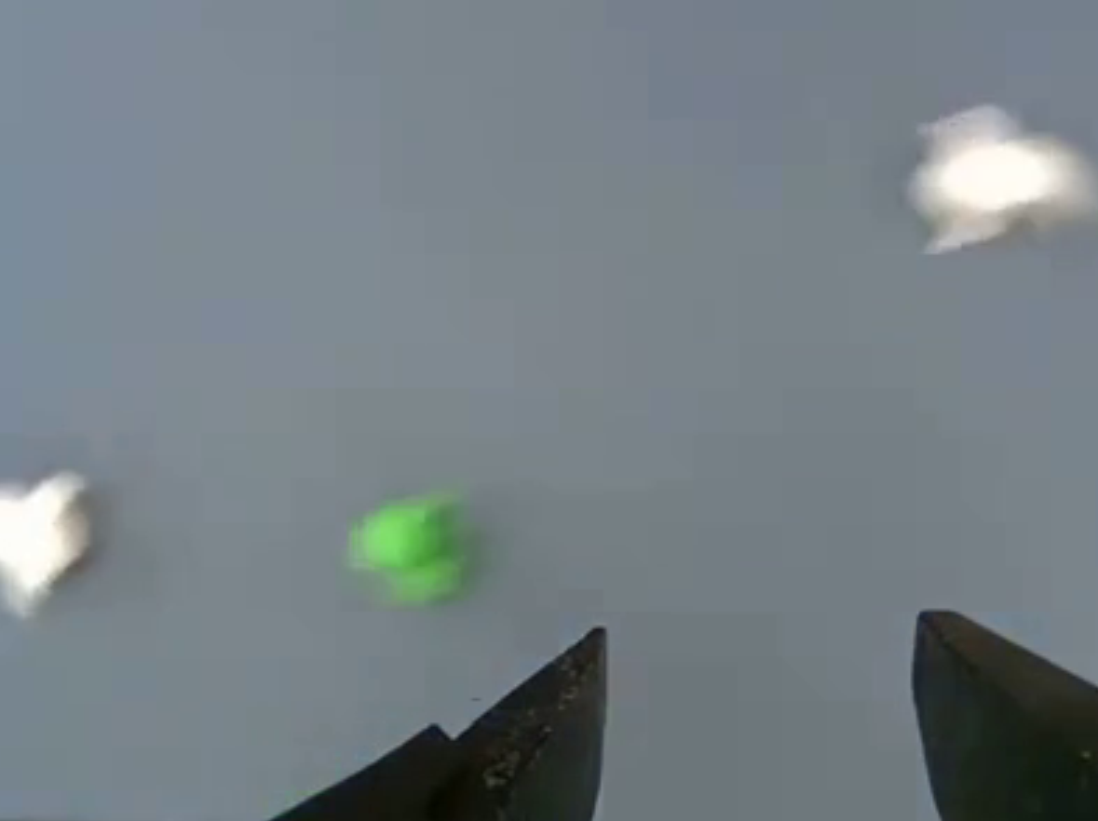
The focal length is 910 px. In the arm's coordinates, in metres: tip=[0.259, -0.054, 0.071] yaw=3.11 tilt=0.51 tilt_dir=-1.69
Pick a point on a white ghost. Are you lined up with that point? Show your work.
White ghost: at (18, 529)
Where the gripper would land: (687, 651)
Error right in the picture ≈ -0.137 m
Error up in the picture ≈ 0.024 m
Picture right, in the arm's axes = (cos(yaw), sin(yaw)) = (cos(3.11), sin(3.11)) = (-1.000, 0.032)
Picture up, in the arm's axes = (-sin(yaw), cos(yaw)) = (-0.032, -1.000)
Move = error right * picture right + error up * picture up = -0.137 * (-1.000, 0.032) + 0.024 * (-0.032, -1.000) = (0.136, -0.028) m
Target = tip + move = (0.259, -0.054) + (0.136, -0.028) = (0.395, -0.082) m
Length of the move = sqrt(0.136^2 + (-0.028)^2) = 0.139 m
Lined up (within 0.02 m)? 0.139 >= 0.02, so no
